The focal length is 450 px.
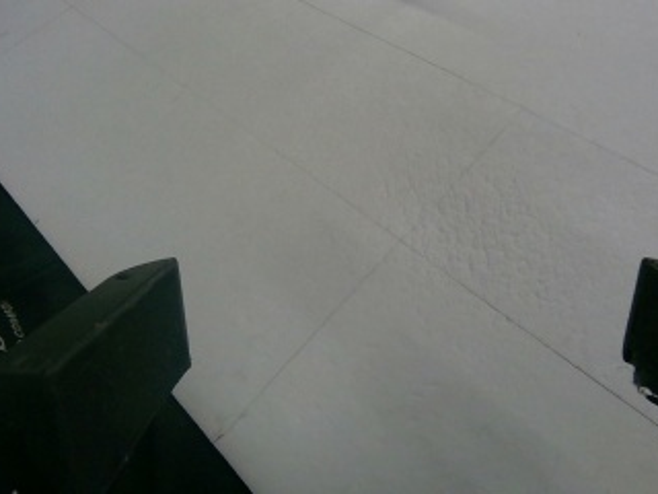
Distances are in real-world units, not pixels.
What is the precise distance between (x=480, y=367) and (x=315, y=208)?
0.328 feet

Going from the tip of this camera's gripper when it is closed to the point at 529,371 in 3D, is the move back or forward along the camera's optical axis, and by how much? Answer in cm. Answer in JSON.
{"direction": "forward", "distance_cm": 4.7}

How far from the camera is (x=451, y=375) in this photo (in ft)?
0.539

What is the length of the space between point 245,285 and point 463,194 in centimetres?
10.5

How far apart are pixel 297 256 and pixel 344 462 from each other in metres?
0.086

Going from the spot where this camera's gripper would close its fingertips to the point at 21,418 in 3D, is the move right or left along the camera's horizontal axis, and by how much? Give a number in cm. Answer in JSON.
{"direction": "left", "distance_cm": 5.5}

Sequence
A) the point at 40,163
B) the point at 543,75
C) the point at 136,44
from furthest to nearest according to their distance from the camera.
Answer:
the point at 136,44, the point at 40,163, the point at 543,75

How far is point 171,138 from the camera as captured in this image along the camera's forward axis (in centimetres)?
24.9

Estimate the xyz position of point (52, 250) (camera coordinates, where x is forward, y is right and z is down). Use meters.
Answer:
(0.250, -0.147, 0.002)

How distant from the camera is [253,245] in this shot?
20.8cm

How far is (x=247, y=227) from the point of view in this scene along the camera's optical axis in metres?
0.213

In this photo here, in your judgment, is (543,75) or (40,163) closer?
(543,75)

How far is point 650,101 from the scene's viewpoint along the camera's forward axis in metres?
0.198

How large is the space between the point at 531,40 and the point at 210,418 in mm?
240

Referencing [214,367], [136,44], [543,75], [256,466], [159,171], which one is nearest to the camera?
[256,466]

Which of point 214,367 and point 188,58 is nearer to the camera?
point 214,367

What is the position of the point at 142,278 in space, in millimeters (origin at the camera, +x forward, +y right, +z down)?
(83, -33, 6)

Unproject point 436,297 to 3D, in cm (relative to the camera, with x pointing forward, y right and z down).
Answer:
(17.9, 4.4, 2.0)

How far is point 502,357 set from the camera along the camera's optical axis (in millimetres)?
163

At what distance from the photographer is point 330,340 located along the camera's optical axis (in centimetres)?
18.0

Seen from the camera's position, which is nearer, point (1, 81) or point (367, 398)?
point (367, 398)

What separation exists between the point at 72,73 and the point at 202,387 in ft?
0.747

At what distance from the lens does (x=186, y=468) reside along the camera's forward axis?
173 mm

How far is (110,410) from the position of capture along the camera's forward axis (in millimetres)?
68

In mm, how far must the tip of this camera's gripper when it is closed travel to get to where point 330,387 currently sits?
79

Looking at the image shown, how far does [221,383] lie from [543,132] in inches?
7.14

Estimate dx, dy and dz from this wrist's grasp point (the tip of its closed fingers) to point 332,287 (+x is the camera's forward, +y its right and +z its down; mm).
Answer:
(79, -16, 11)
